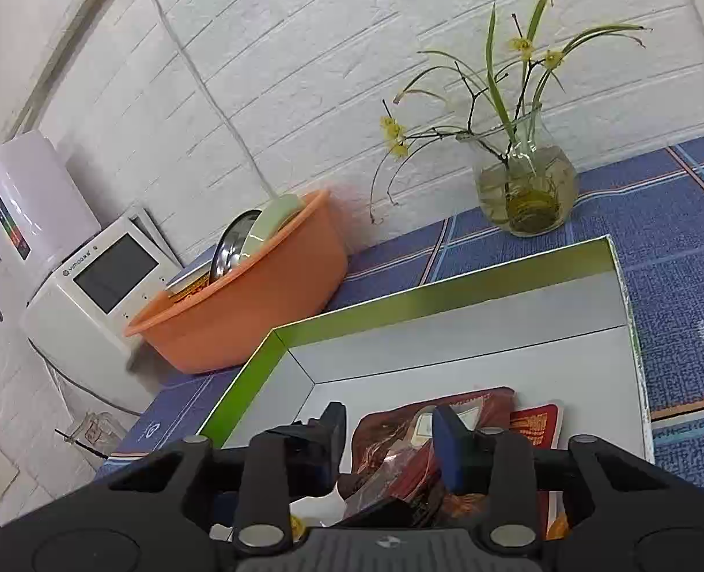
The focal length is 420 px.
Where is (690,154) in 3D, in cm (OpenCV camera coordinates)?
(37.6, -15.6, 35.7)

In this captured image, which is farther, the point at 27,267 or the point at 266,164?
the point at 27,267

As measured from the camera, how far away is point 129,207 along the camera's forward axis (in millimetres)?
798

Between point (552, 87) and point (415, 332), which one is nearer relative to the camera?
point (415, 332)

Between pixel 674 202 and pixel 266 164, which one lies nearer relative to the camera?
pixel 674 202

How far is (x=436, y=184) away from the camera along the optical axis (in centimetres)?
55.6

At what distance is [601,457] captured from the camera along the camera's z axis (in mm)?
73

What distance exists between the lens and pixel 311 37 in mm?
498

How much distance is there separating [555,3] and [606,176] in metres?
0.214

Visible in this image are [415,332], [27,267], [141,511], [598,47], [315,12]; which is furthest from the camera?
[27,267]

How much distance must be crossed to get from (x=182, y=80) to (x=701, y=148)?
730 mm

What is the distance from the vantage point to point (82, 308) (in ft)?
2.090

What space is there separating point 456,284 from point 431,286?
1.7 cm

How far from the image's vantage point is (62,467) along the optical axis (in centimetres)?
86.2

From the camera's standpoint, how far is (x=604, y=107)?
1.359 feet

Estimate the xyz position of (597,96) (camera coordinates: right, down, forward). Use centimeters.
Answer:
(28.2, -22.9, 41.1)

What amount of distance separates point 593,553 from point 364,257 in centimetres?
57.8

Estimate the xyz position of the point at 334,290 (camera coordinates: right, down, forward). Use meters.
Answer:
(-0.022, 0.005, 0.548)

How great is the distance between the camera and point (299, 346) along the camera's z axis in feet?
1.174

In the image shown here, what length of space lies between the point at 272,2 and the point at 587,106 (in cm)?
42.6

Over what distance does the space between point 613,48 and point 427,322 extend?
0.396 metres

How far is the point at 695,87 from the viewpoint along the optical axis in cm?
34.6

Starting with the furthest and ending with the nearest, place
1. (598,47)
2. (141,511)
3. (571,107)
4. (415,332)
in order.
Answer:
(571,107)
(598,47)
(415,332)
(141,511)
